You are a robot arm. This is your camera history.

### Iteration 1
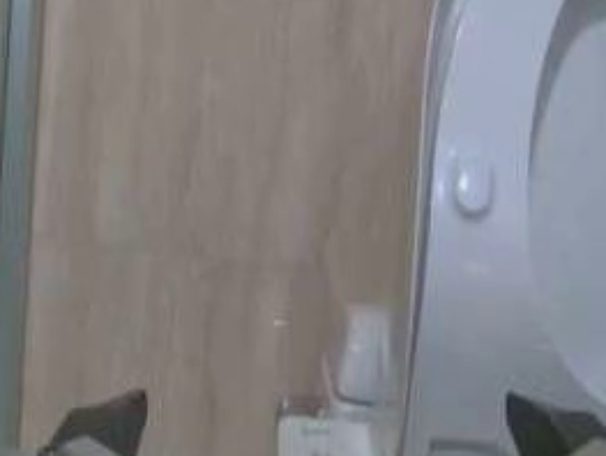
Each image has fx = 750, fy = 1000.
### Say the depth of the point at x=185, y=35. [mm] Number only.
885

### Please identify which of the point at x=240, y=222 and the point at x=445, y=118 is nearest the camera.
point at x=445, y=118

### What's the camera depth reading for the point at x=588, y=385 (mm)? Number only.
644


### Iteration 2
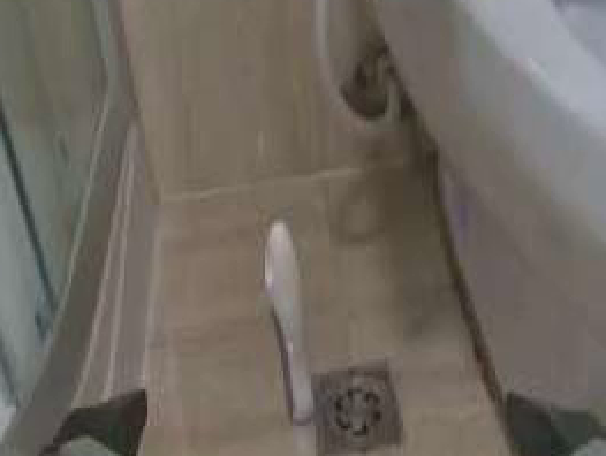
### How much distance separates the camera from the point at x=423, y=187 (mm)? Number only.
1158


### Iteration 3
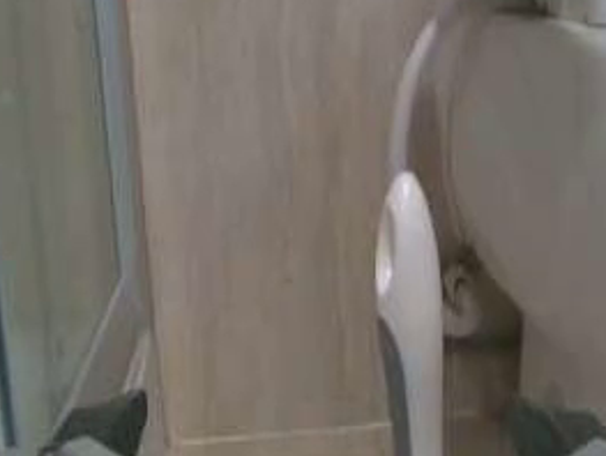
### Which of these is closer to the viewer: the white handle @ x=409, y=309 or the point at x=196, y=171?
white handle @ x=409, y=309

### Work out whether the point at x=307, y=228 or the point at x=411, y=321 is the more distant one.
point at x=307, y=228

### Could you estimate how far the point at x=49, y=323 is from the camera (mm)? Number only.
736

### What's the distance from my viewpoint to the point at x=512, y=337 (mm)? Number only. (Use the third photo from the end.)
596


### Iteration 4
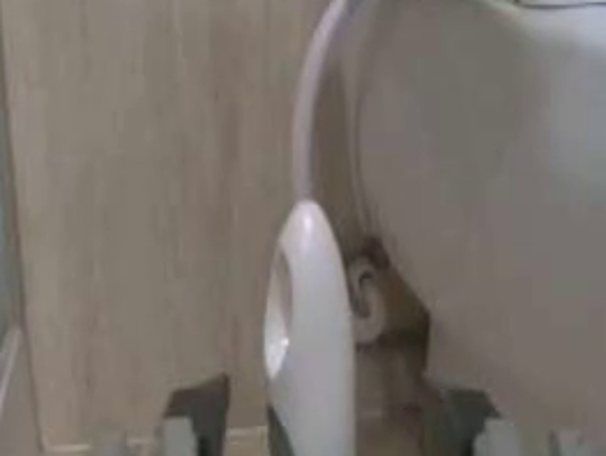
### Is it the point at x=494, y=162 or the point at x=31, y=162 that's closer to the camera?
point at x=494, y=162

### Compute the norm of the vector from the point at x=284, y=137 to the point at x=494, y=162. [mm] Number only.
397

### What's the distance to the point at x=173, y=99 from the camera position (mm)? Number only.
804

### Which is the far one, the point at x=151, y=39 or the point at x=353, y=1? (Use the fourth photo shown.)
point at x=151, y=39

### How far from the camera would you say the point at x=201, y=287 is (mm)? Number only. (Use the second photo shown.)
1043

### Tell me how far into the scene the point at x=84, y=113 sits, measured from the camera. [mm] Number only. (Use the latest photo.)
795

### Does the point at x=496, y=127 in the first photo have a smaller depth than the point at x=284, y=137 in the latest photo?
Yes.

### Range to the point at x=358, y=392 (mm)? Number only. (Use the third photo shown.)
982

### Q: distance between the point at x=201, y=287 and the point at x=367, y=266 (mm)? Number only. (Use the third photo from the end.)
233

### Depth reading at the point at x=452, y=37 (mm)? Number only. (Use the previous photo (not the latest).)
674

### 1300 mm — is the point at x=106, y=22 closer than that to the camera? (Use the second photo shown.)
Yes.

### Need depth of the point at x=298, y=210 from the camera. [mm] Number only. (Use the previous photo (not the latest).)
925

